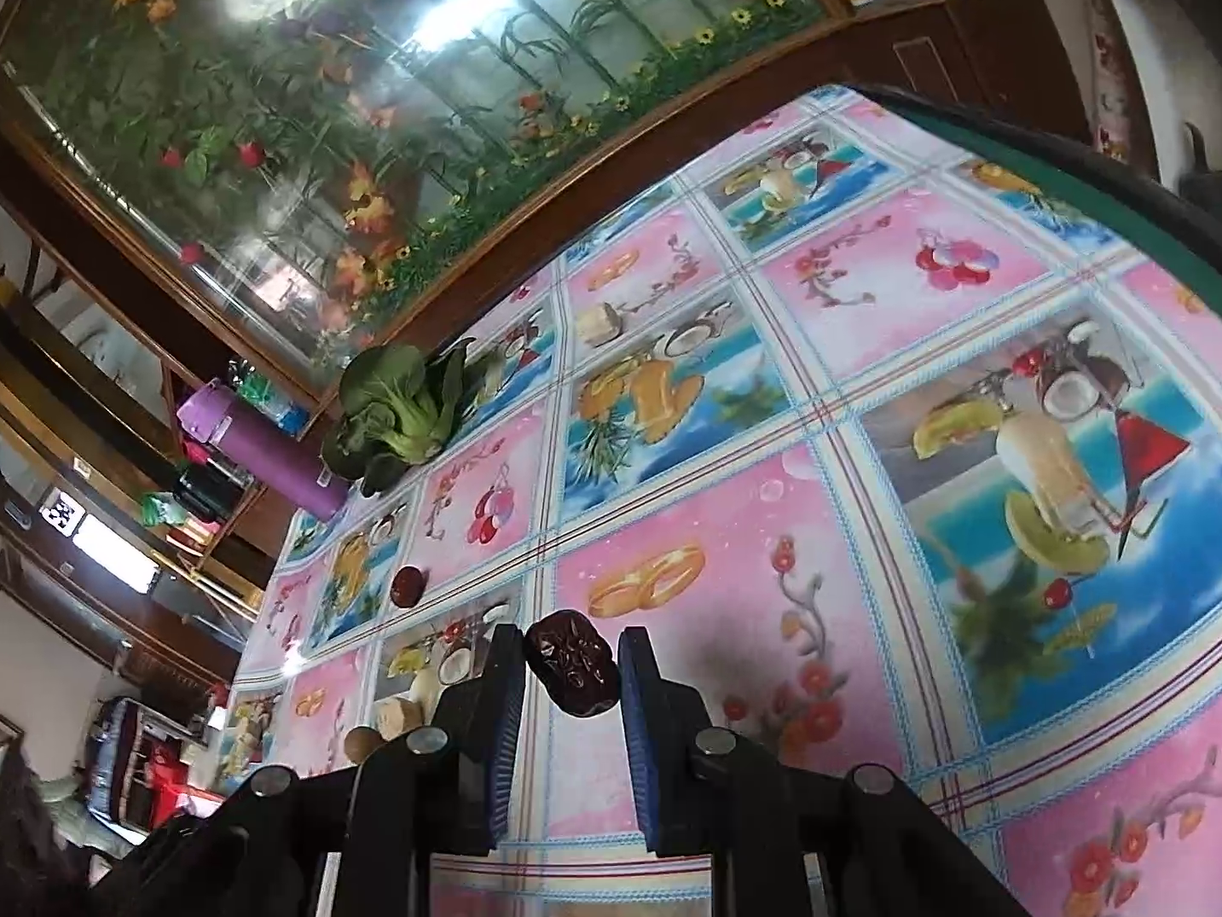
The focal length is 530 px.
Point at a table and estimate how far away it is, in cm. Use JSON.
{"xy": [876, 481], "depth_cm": 15.6}
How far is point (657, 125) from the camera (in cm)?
89.6
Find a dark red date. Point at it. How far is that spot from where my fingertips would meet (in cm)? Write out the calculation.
Where the fingertips would meet: pixel (574, 649), depth ≈ 12.9 cm
Dark red date: pixel (571, 670), depth ≈ 11.3 cm
Ahead = object depth − fingertip depth = 11.3 − 12.9 = -1.6 cm
Right of the fingertips ≈ -0.1 cm
Down from the fingertips ≈ 0.1 cm
Straight-line distance = √(ahead² + right² + down²) = √((-1.6)² + (-0.1)² + 0.1²) = 1.6 cm
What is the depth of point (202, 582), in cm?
181.7
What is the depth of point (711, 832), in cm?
6.4
